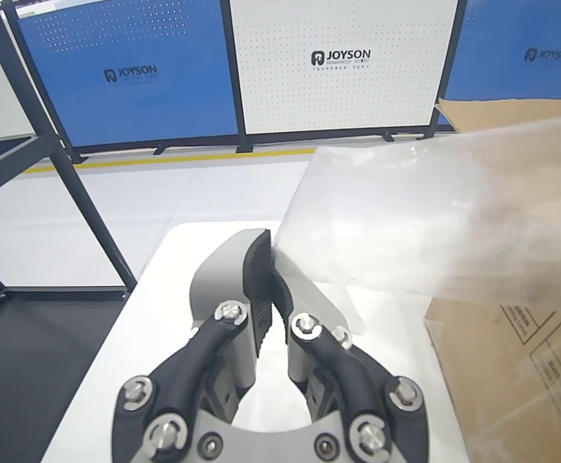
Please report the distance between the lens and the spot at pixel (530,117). 22.5 centimetres
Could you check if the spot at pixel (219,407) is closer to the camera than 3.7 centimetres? no
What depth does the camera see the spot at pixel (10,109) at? 200.3 centimetres
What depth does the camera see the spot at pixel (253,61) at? 196.7 centimetres
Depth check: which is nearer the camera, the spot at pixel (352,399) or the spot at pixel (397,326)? the spot at pixel (352,399)
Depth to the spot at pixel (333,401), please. 7.0 centimetres
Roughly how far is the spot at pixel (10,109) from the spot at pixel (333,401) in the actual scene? 302.7 centimetres
